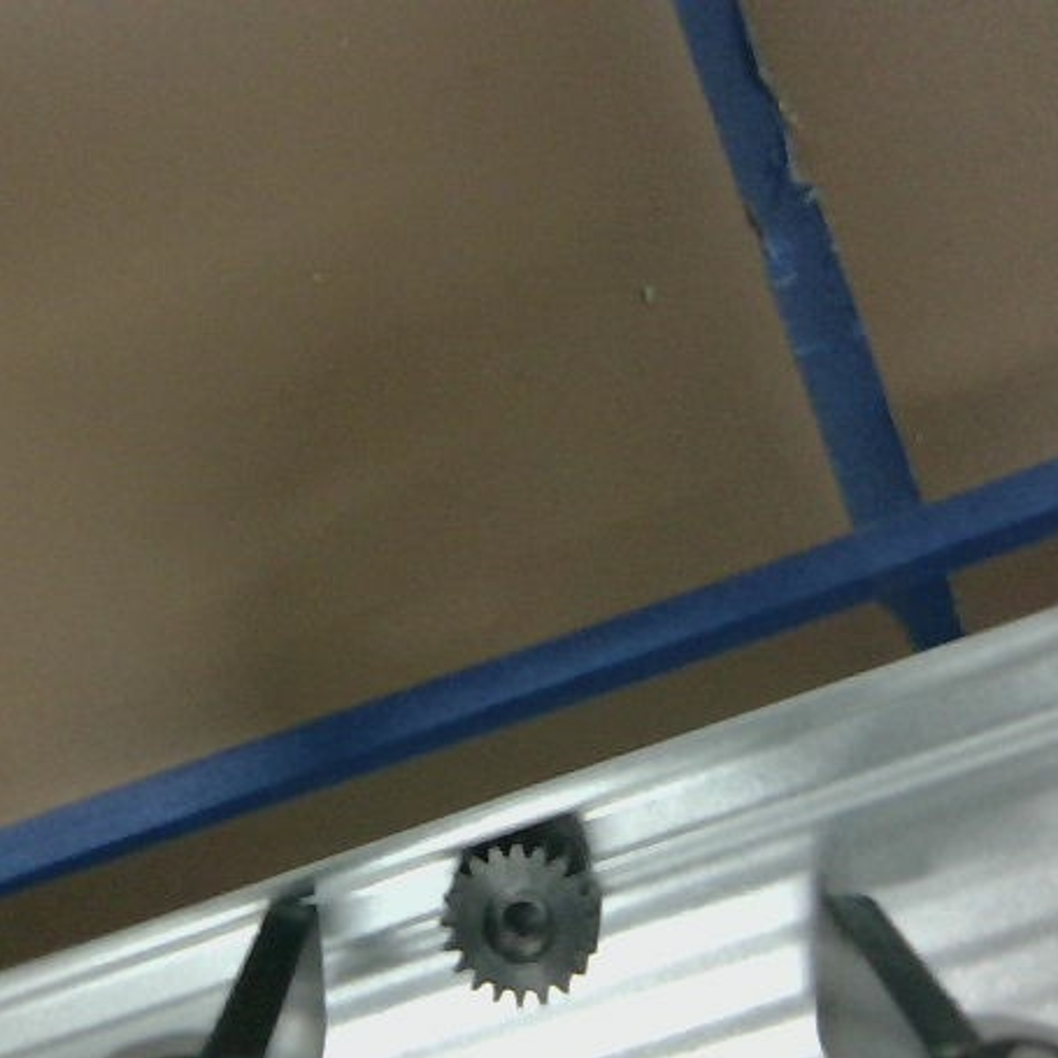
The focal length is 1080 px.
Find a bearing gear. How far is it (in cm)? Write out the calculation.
Pixel: (519, 917)
Opposite edges: (450, 892), (588, 954)
Span in pixels = sqrt((588 - 450)^2 + (954 - 892)^2) = 151 px
Physical span: about 2.1 cm
Depth = focal length * physical span / span in pixels = 1080 * 2.1 / 151 = 15.0 cm
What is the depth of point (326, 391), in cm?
15.7
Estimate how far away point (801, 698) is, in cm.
14.8
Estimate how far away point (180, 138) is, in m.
0.156
